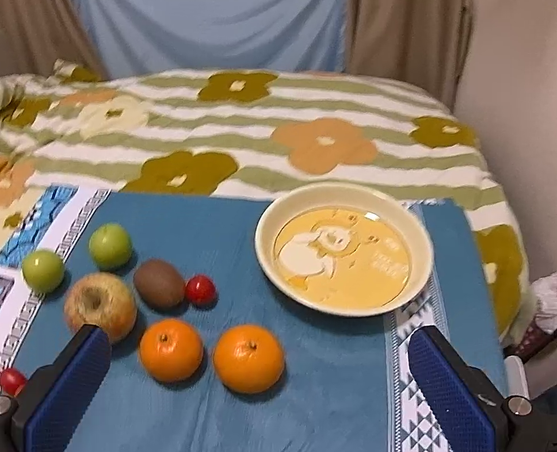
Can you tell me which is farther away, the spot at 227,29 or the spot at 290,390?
spot at 227,29
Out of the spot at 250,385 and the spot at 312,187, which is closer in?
spot at 250,385
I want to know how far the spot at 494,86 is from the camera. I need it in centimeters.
102.3
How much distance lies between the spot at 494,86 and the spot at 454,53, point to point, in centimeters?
29.6
